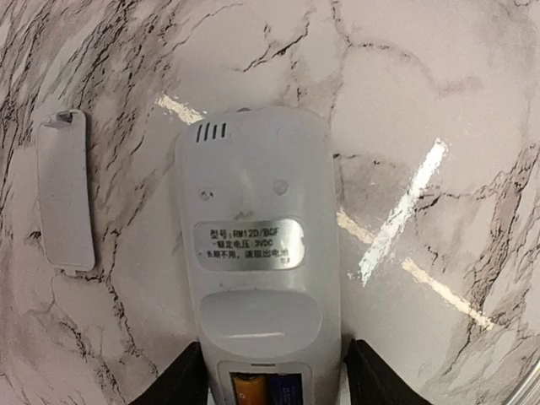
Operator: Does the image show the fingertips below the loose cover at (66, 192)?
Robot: yes
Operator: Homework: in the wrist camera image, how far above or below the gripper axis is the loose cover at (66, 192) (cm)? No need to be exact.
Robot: up by 6 cm
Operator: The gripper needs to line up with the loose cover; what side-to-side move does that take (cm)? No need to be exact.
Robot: left by 8 cm
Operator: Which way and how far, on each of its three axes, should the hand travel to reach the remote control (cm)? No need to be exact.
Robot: left by 1 cm; up by 5 cm; back by 1 cm
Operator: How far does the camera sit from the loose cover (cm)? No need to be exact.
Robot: 9 cm
